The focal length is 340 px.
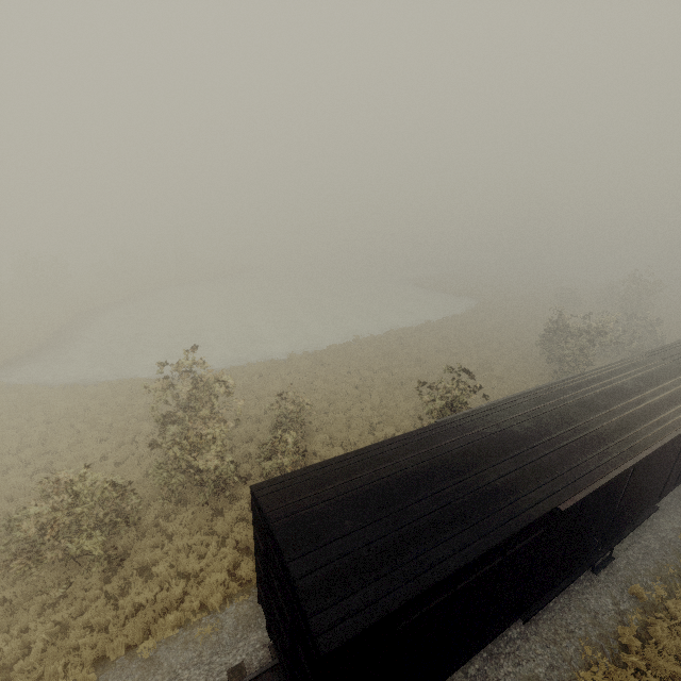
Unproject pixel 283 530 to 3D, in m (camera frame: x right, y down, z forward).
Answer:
(-1.01, 3.38, 6.07)

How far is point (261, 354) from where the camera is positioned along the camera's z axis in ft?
94.9

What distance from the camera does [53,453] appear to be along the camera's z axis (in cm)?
1582

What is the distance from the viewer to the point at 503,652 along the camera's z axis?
878 centimetres

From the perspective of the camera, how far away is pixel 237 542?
12.1 metres

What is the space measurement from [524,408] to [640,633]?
6906mm

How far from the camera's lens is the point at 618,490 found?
29.8 feet

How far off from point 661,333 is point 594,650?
3194cm

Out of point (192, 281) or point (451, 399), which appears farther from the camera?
point (192, 281)

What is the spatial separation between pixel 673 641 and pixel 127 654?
48.0 feet

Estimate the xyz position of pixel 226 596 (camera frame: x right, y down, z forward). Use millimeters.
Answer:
(-3454, 7727, 10281)

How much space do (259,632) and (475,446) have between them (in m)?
7.54

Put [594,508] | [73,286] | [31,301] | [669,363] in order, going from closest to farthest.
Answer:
[594,508] < [669,363] < [31,301] < [73,286]

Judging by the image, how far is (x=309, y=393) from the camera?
21.2m

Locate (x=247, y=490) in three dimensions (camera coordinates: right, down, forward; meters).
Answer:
(-3.73, 5.99, 13.63)

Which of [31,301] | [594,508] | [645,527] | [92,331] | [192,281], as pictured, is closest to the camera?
[594,508]

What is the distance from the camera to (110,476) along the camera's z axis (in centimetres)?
1138

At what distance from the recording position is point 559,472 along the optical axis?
26.0 feet

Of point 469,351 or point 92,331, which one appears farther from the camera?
point 92,331

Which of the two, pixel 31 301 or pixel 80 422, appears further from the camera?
pixel 31 301
